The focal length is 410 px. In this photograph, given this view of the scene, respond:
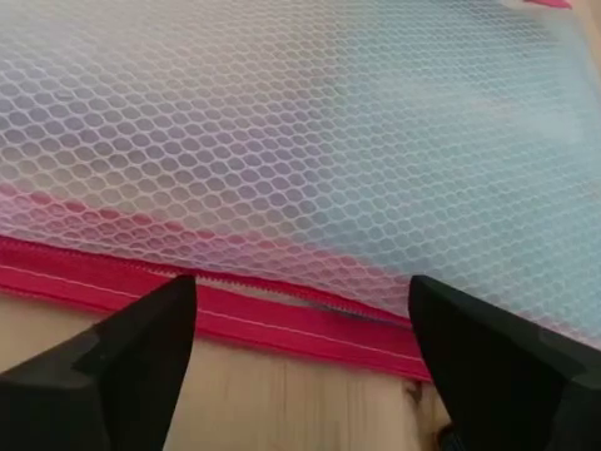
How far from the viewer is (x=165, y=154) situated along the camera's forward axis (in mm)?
109

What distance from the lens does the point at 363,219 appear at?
0.117 m

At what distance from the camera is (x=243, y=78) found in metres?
0.132

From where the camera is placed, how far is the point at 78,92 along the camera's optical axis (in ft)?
0.351

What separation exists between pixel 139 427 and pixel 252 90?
3.96 inches

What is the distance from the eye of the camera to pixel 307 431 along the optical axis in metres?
0.120

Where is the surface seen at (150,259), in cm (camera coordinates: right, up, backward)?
(-3.9, -0.9, -10.3)

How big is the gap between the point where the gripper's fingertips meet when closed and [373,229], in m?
0.026

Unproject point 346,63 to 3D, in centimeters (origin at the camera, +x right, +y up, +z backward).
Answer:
(1.6, 5.9, -15.0)

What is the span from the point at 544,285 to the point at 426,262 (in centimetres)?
3.9

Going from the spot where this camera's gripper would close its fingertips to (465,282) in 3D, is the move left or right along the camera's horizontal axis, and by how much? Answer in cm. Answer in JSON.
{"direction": "right", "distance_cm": 4.5}

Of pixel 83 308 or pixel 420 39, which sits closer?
pixel 83 308

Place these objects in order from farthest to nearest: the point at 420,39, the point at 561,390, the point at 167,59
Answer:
1. the point at 420,39
2. the point at 167,59
3. the point at 561,390

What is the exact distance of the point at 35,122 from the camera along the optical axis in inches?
3.91

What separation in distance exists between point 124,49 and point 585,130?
0.166 metres

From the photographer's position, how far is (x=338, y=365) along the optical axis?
0.132 metres

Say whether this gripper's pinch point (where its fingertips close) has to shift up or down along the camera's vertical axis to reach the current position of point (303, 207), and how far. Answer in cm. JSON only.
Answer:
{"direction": "up", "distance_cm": 2.3}

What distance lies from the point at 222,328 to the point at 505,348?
0.074m

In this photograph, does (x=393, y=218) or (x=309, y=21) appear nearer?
(x=393, y=218)

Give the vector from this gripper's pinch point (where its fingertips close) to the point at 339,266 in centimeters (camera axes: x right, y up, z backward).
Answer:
(0.9, 0.7, -0.2)

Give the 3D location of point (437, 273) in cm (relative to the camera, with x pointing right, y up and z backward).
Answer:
(3.8, -1.3, -11.8)

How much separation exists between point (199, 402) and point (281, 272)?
4.3cm

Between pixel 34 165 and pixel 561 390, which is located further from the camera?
pixel 34 165

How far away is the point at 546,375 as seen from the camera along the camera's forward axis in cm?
6.6

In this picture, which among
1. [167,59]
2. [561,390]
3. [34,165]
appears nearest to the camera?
[561,390]

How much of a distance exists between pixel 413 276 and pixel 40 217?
0.317 ft

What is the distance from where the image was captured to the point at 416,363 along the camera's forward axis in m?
0.136
